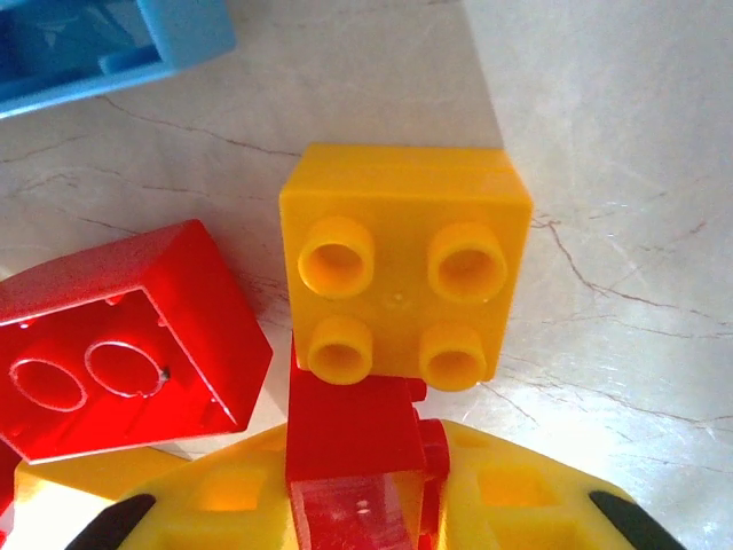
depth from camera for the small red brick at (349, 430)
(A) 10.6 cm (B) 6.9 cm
(B)
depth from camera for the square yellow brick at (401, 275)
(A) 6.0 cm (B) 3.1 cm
(A)
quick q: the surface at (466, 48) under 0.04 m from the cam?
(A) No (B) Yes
(A)
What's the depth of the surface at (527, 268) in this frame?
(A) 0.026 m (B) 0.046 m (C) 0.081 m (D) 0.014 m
(C)
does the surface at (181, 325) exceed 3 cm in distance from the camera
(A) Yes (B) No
(A)
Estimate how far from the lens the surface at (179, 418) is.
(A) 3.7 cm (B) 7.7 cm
(B)
